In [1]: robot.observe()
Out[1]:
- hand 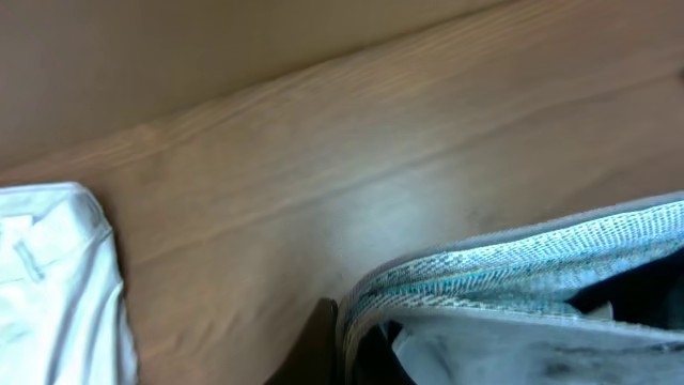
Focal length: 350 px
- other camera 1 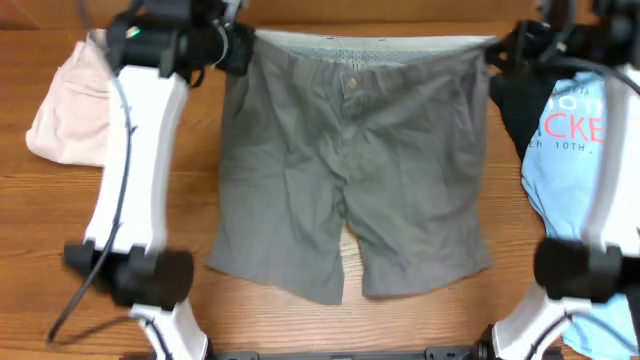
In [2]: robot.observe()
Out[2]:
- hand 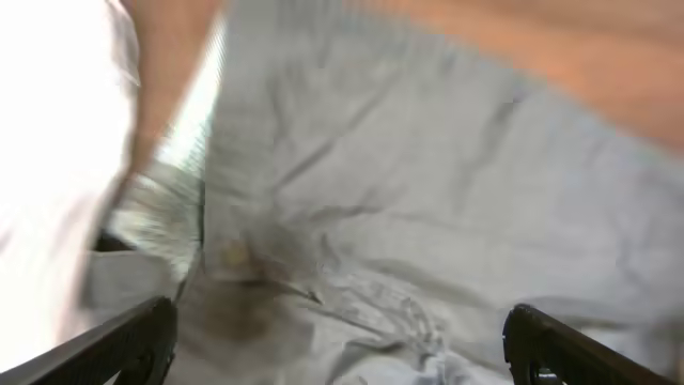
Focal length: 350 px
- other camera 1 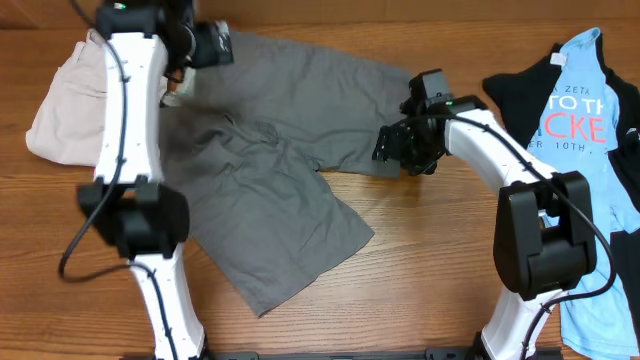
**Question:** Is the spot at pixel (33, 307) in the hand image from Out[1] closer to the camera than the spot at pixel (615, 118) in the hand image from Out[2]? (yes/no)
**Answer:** Yes

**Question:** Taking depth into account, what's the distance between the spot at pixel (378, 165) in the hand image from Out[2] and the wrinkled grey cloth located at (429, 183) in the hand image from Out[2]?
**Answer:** Roughly 5.2 cm

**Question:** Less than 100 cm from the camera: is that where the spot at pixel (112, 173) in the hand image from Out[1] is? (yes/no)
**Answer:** Yes

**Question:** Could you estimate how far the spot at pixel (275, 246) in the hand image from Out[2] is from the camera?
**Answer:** Roughly 30.1 cm

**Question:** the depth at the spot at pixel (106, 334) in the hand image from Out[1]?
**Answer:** Roughly 32.9 cm

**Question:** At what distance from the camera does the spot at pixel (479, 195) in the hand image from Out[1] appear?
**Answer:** Roughly 39.9 cm

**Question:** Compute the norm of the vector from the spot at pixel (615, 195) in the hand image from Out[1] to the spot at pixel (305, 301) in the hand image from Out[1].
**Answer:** Roughly 37.4 cm

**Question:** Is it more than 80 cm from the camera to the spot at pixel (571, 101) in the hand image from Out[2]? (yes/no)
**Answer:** No

